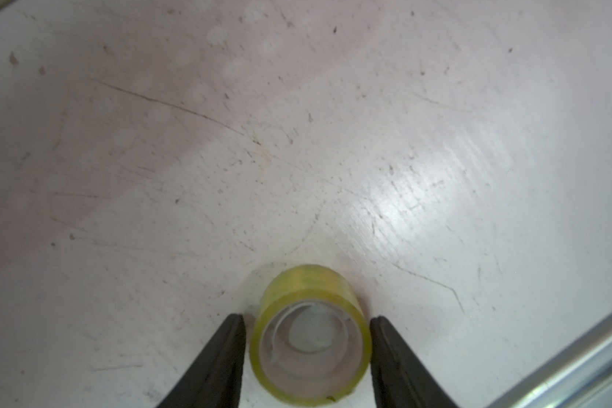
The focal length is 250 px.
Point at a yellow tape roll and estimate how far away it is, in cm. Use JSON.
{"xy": [311, 339], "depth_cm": 10.2}
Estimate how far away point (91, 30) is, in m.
0.08
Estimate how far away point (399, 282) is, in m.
0.10
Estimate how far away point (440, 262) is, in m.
0.10
